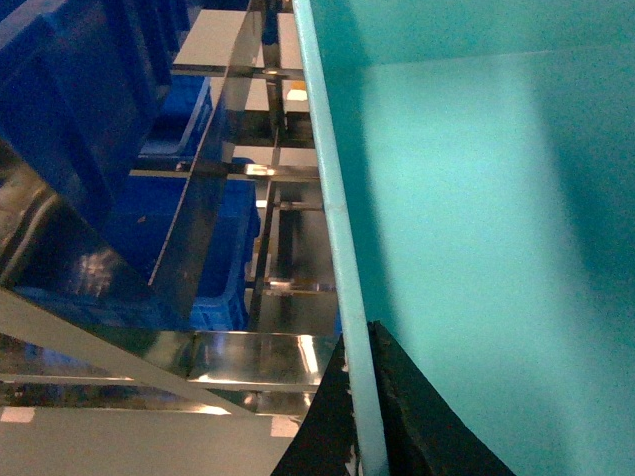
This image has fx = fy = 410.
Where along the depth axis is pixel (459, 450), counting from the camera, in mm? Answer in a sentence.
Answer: Its depth is about 62 millimetres.
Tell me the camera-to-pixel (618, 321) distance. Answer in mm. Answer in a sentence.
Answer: I'd estimate 166 millimetres.
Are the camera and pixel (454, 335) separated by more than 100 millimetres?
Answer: yes
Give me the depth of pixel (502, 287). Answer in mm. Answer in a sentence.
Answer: It's roughly 171 millimetres from the lens.
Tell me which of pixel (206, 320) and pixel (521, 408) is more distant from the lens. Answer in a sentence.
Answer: It would be pixel (206, 320).
